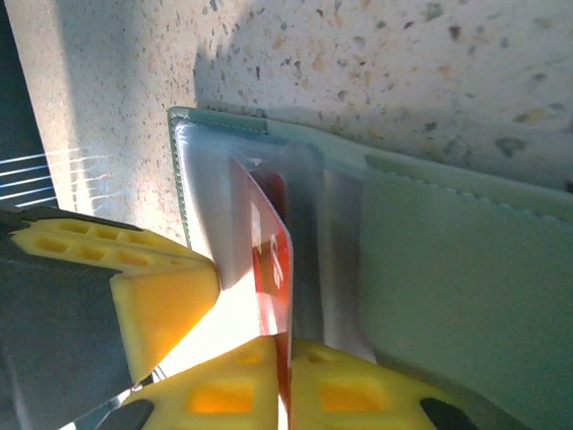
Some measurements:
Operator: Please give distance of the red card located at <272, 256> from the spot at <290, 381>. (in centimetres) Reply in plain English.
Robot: Measured in 3D, the distance from the red card located at <272, 256> to the spot at <290, 381> is 3.3 centimetres.
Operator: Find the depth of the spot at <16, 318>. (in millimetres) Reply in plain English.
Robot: The camera sees the spot at <16, 318> at a depth of 104 millimetres.
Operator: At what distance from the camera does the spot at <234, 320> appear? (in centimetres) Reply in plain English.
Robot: Relative to the camera, the spot at <234, 320> sits at a depth of 15.3 centimetres.
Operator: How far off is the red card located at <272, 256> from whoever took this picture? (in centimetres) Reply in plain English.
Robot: Relative to the camera, the red card located at <272, 256> sits at a depth of 9.6 centimetres.
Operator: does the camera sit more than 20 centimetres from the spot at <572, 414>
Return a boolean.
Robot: false
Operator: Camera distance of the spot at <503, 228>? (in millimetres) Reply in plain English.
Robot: The camera sees the spot at <503, 228> at a depth of 63 millimetres.
